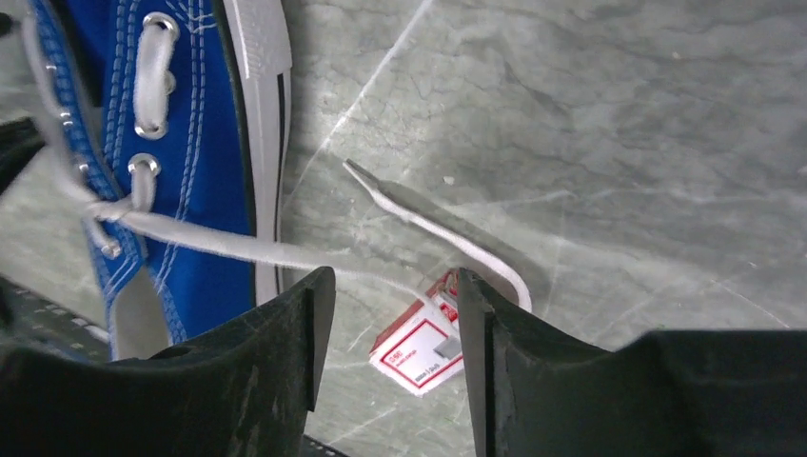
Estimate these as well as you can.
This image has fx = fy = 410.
(1) Does the shoe located at column 161, row 71 appear on the left or right relative to the tool tip?
Solution: Should be left.
(2) Is the gripper going to be short of the shoe located at column 161, row 71 even after moving 0.06 meters in the direction it points? Reply YES or NO.
Solution: NO
